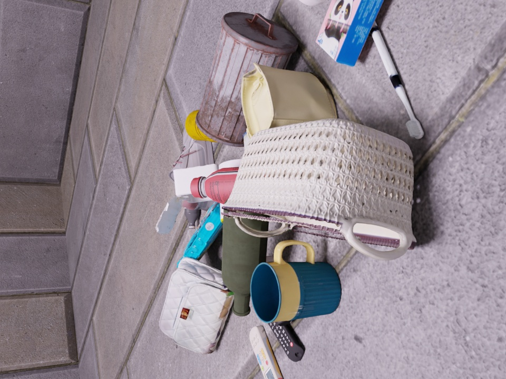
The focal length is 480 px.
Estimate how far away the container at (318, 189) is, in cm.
60.9
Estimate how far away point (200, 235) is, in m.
0.98
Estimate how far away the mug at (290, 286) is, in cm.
69.7
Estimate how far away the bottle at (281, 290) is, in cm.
81.0
